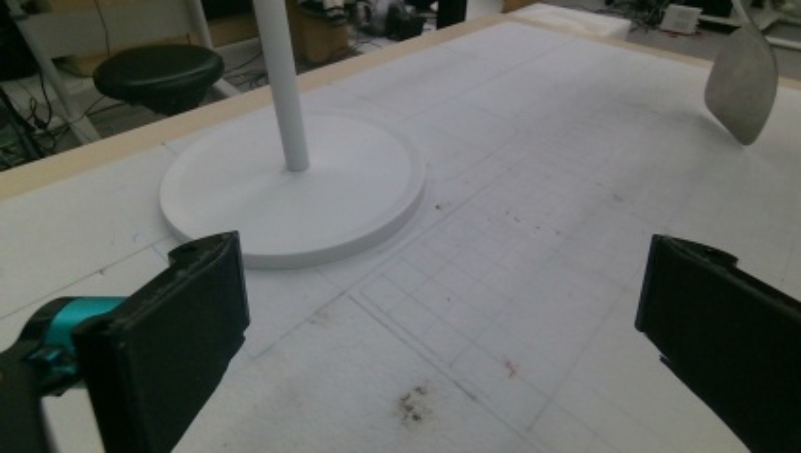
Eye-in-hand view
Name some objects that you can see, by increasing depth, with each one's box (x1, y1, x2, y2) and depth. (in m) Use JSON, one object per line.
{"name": "white round stand", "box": [161, 109, 425, 268], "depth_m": 0.321}
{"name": "gray metal spatula", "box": [705, 23, 778, 145], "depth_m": 0.389}
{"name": "black round stool", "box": [93, 43, 225, 115], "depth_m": 1.009}

